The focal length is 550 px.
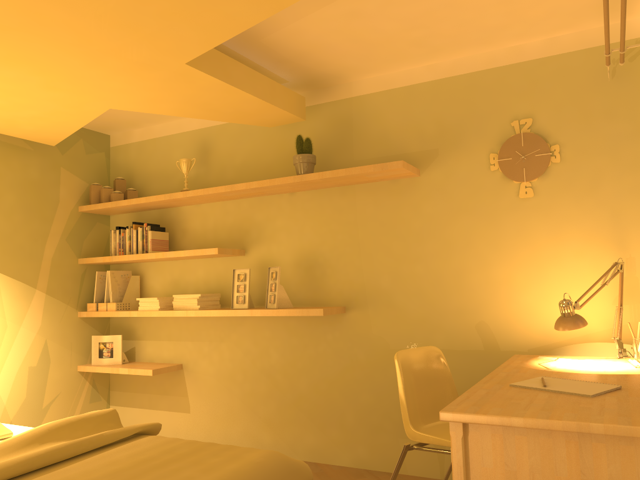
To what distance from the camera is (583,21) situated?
2816mm

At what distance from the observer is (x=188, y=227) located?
162 inches

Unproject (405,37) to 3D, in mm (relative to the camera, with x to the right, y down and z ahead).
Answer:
(455, -1070, 2934)

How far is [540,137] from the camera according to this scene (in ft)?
9.71

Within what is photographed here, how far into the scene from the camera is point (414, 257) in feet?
10.7

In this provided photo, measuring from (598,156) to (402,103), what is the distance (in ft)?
3.74

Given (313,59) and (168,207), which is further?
(168,207)

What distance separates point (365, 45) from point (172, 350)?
255 cm

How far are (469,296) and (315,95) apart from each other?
64.4 inches

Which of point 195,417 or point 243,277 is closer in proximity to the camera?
point 243,277

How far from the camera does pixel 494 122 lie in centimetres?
310

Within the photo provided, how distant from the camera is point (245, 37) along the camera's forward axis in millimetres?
2875

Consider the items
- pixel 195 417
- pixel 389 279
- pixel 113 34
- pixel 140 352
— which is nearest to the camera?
pixel 113 34

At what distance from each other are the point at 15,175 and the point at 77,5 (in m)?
2.19

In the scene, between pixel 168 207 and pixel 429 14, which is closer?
pixel 429 14

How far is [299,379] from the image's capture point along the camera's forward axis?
3584mm

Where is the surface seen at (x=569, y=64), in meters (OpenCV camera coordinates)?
(1.32, -0.93, 2.94)

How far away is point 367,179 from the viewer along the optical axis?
3314 millimetres

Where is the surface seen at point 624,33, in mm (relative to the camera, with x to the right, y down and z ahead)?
(1319, -896, 2404)

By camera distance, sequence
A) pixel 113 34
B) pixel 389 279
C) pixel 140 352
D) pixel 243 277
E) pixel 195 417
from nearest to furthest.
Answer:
1. pixel 113 34
2. pixel 389 279
3. pixel 243 277
4. pixel 195 417
5. pixel 140 352

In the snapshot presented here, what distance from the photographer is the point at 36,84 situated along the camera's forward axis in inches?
109

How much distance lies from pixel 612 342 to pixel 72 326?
11.7ft

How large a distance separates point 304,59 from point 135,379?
8.92ft
